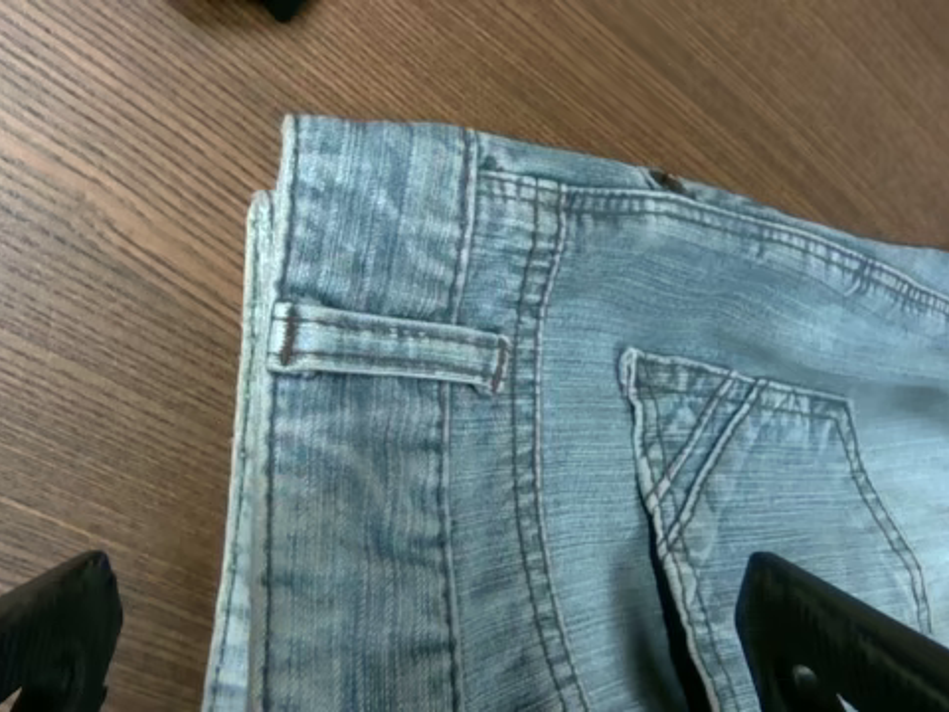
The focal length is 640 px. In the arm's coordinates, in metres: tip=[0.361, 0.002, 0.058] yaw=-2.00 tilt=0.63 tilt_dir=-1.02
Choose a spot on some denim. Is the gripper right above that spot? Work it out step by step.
Denim: pixel (594, 372)
Going straight down, the gripper lands at: (325, 508)
Error right in the picture ≈ 0.081 m
Error up in the picture ≈ 0.036 m
Picture right, in the arm's axes = (cos(yaw), sin(yaw)) = (cos(-2.00), sin(-2.00)) = (-0.416, -0.909)
Picture up, in the arm's axes = (-sin(yaw), cos(yaw)) = (0.909, -0.416)
Move = error right × picture right + error up × picture up = 0.081 × (-0.416, -0.909) + 0.036 × (0.909, -0.416) = (-0.001, -0.089) m
Target = tip + move = (0.361, 0.002) + (-0.001, -0.089) = (0.360, -0.087) m
Length of the move = √((-0.001)² + (-0.089)²) = 0.089 m
Lined up (within 0.02 m)? 0.089 ≥ 0.02, so no
